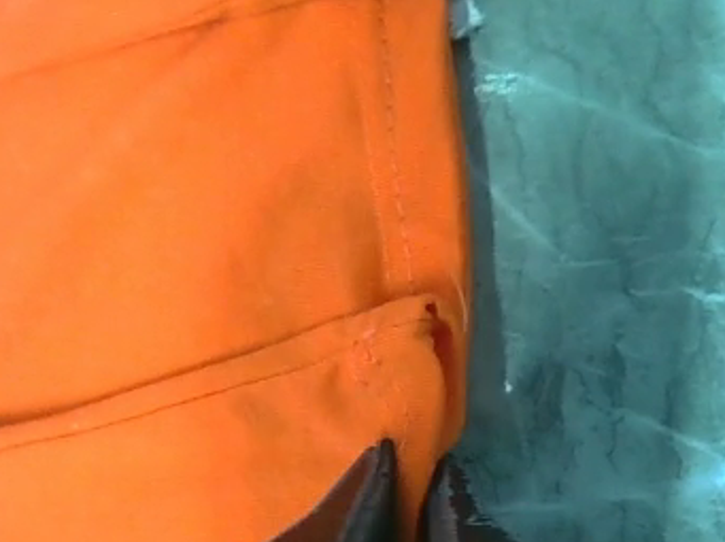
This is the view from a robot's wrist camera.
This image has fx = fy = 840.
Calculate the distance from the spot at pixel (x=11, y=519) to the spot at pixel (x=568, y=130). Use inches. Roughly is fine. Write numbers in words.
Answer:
five inches
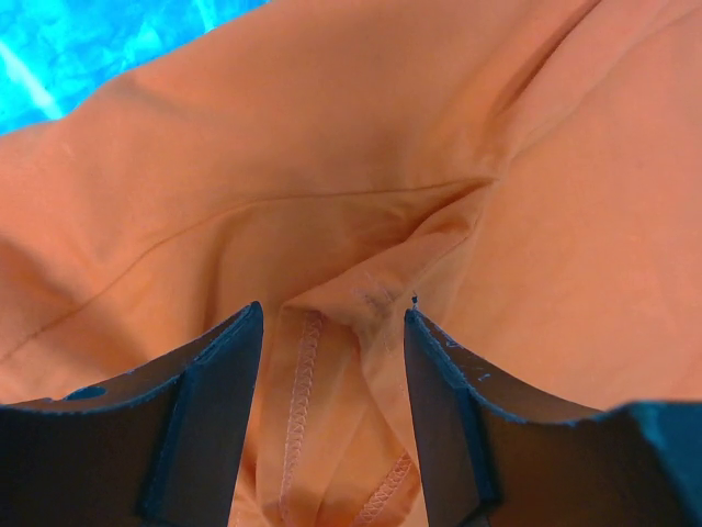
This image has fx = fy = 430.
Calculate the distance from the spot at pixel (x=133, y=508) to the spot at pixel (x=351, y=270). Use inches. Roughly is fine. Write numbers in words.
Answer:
four inches
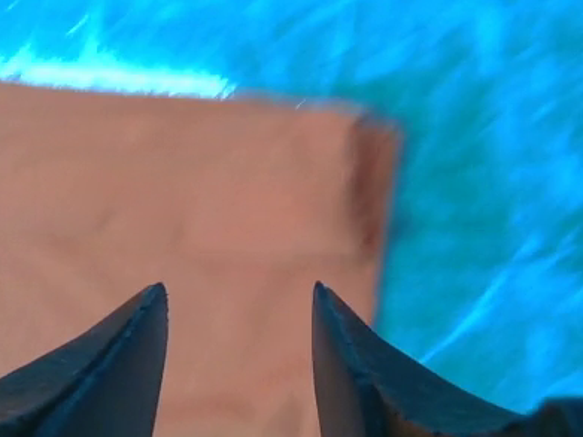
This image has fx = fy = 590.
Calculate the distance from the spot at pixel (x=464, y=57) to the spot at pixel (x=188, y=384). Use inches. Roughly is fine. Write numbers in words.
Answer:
six inches
